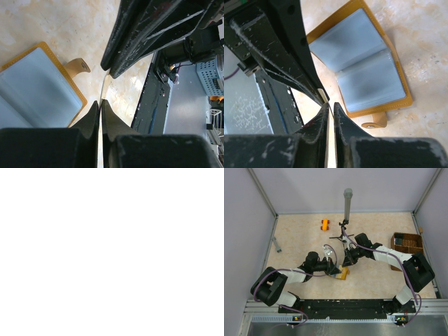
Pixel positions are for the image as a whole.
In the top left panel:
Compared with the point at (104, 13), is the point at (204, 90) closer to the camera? No.
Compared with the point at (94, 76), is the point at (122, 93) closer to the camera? No.
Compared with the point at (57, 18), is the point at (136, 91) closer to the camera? No.
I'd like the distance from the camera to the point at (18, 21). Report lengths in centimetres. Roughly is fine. 17 cm.
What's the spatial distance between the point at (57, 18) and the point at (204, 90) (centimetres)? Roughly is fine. 85 cm.
